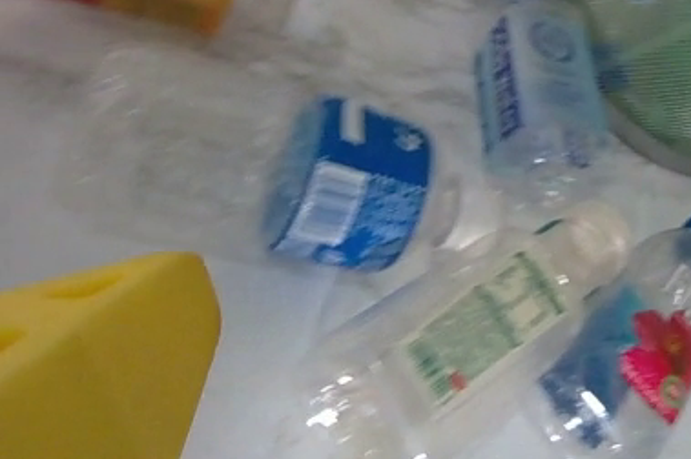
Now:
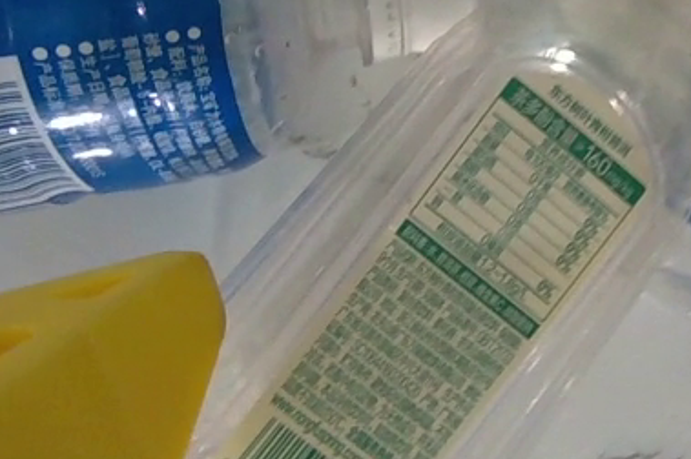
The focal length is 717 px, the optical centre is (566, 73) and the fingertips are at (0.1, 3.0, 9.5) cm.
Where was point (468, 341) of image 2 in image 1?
[495, 338]
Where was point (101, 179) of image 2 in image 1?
[351, 238]
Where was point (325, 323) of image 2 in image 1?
[444, 310]
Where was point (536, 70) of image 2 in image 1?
[530, 252]
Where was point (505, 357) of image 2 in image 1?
[507, 350]
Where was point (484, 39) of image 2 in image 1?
[507, 238]
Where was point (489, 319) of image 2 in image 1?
[503, 333]
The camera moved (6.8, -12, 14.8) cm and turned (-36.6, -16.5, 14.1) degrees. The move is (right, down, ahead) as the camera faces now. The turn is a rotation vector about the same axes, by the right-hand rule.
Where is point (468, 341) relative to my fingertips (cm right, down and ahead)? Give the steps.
In image 1: (495, 338)
Lens distortion: small
With the camera's turn undone = (495, 338) rotated by (36.6, 16.5, -14.1) degrees = (717, -153)
Disparity in y = -153 - 341 = -494 px
Pixels from centre = -153 - 73 = -226 px
Depth = (focal length * move down - pixels from centre * move ahead) / disparity = (717 * (-12) - (-226) * 14.8) / (-494) = (-8604 - (-3344.8)) / (-494) = -5259.2 / (-494) = 10.6 cm
Right of the camera = (x - centre x) * depth / focal length = (468 - 566) * 10.6 / 717 = -1.4 cm
Down from the camera = (y - centre y) * depth / focal length = (341 - 73) * 10.6 / 717 = 4.0 cm
Offset = (right, down, depth) - fingertips = (-1.4, 4.0, 10.6) - (0.1, 3.0, 9.5) = (-1.5, 1.0, 1.1) cm
Between the fingers? maybe
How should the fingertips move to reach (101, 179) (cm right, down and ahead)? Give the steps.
In image 1: (351, 238)
Lens distortion: small
With the camera's turn undone = (351, 238) rotated by (36.6, 16.5, -14.1) degrees = (551, -213)
Disparity in x = 551 - 101 = 450 px
Pixels from centre = 551 - 566 = -15 px
Depth = (focal length * move right - pixels from centre * move ahead) / disparity = (717 * 6.8 - (-15) * 14.8) / 450 = (4875.6 - (-222)) / 450 = 5097.6 / 450 = 11.3 cm
Right of the camera = (x - centre x) * depth / focal length = (101 - 566) * 11.3 / 717 = -7.3 cm
Down from the camera = (y - centre y) * depth / focal length = (179 - 73) * 11.3 / 717 = 1.7 cm
Offset = (right, down, depth) - fingertips = (-7.3, 1.7, 11.3) - (0.1, 3.0, 9.5) = (-7.4, -1.3, 1.8) cm
Between the fingers? no
